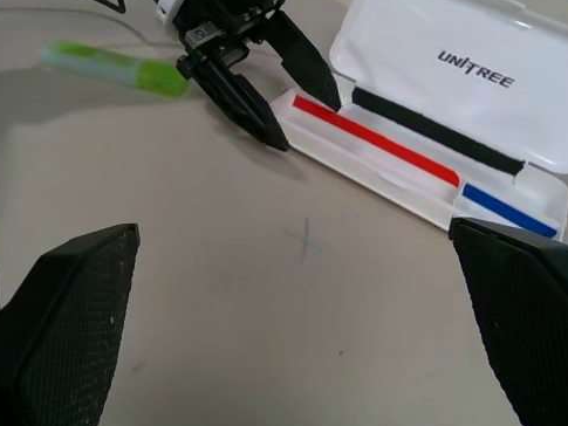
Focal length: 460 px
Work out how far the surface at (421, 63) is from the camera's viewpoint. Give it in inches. I'd say 13.3 inches.
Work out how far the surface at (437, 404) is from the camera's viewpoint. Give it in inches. I'd say 8.0 inches.
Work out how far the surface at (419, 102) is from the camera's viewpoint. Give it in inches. I'd say 13.4 inches.
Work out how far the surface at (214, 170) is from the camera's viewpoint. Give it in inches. I'd say 11.1 inches.
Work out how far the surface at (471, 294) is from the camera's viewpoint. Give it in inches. I'd say 3.8 inches.
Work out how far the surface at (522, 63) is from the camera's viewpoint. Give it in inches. I'd say 12.4 inches.
